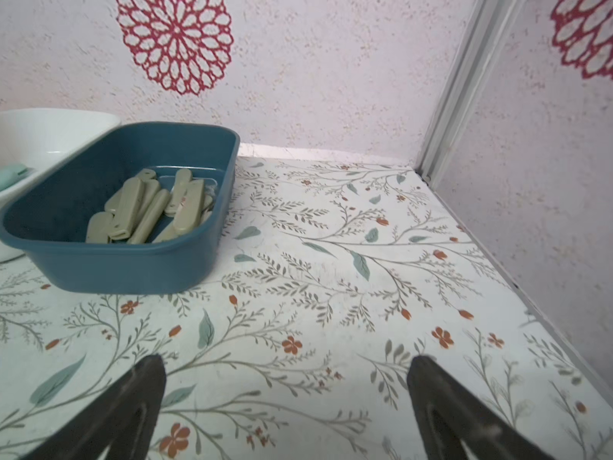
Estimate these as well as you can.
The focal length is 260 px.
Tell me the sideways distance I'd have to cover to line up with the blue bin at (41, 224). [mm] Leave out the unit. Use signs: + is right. -215
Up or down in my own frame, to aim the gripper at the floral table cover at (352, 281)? down
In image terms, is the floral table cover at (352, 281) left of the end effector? Nope
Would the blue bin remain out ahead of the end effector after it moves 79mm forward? Yep
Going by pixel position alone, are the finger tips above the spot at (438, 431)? Yep
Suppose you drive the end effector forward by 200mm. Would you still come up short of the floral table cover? Nope
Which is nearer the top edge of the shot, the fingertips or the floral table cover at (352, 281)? The floral table cover at (352, 281)
